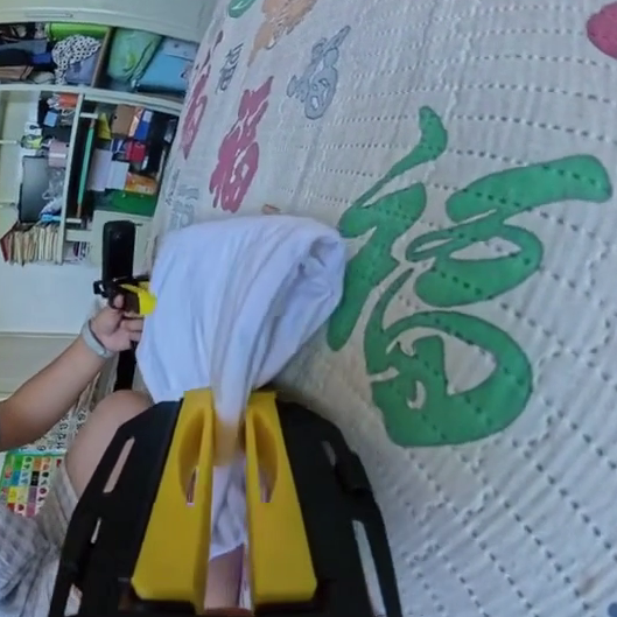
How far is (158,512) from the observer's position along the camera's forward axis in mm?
58

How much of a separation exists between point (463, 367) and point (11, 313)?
124.86 inches

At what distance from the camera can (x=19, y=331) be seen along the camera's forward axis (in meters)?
2.129

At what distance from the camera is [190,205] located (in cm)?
38.6

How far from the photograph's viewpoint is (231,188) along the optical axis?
27.2cm

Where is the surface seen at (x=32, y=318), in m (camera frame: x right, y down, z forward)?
(-2.319, -0.056, 2.163)

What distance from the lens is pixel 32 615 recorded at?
126 millimetres

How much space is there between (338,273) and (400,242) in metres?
0.027

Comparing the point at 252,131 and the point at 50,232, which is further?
the point at 50,232

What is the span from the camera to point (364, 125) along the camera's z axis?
0.142 meters

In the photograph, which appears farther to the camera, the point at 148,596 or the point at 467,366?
the point at 467,366

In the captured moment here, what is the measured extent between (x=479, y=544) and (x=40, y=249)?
242.2cm

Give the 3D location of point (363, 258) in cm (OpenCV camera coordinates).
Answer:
(2.1, -2.0, 13.1)

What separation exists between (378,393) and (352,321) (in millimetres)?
30

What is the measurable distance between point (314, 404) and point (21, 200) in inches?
100.78

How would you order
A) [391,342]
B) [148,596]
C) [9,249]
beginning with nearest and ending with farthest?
1. [148,596]
2. [391,342]
3. [9,249]

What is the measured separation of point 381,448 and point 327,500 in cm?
4.0

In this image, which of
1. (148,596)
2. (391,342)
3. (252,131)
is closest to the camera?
(148,596)

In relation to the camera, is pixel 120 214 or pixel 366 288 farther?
pixel 120 214

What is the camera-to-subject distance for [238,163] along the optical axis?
0.266 meters

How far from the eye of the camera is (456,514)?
0.077 meters

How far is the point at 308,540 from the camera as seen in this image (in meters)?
0.059

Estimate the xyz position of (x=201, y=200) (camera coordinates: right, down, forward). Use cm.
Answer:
(-11.2, -12.4, 34.9)
